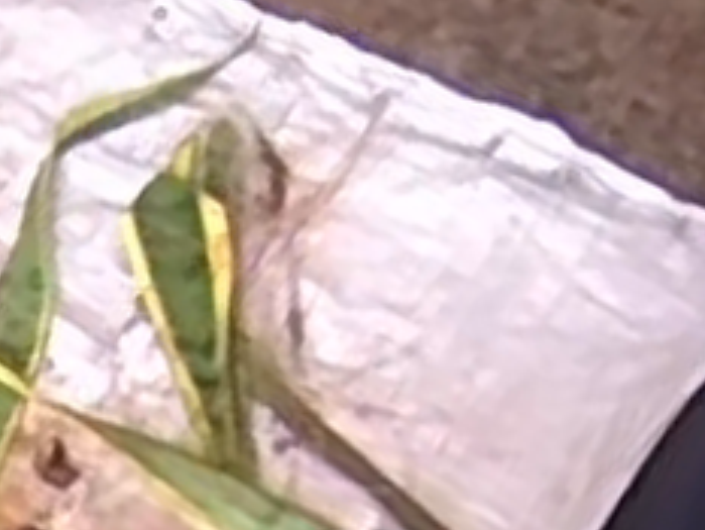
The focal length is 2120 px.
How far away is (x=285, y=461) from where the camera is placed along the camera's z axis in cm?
81.3

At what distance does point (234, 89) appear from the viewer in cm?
90.6

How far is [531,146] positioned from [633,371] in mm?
113

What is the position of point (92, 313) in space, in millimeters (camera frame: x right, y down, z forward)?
(-103, 19, 838)

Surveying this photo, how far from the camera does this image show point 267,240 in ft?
2.875

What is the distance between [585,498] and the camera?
2.734 ft

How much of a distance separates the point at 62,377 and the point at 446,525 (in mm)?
158

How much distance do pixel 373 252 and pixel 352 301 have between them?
0.024m

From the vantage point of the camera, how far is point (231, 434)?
79.9cm

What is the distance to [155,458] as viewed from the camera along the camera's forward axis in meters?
0.776

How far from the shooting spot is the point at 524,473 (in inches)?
32.76

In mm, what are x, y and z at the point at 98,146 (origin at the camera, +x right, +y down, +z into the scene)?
(-106, -49, 882)

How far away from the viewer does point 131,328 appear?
0.835 metres

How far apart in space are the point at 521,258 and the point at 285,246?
3.83 inches

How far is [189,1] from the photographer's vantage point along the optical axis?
93.1cm

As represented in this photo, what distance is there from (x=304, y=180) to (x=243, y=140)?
30 mm

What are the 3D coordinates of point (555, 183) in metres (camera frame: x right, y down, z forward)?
(0.085, -0.035, 0.909)
